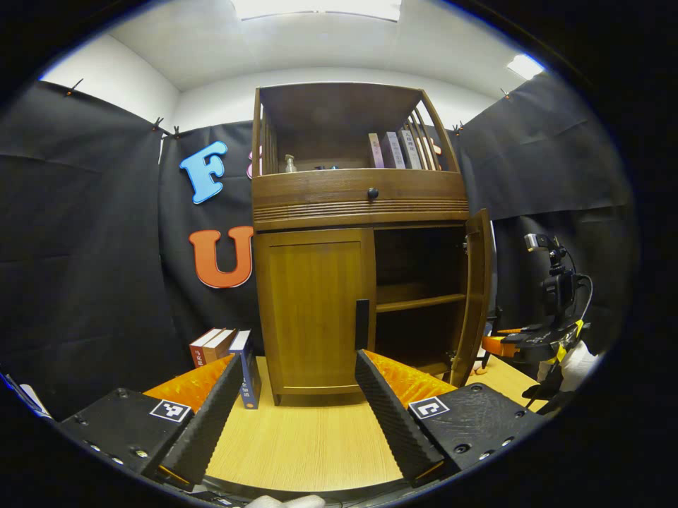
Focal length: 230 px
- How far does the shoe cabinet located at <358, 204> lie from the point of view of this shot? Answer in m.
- ~0.497 m
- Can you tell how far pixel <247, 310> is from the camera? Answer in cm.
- ~91.9 cm
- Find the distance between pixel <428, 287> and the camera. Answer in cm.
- ~68.6 cm
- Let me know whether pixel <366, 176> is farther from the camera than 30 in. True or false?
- false
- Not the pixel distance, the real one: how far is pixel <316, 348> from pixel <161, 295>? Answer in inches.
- ~30.5 in
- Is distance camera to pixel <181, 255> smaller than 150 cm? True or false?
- true
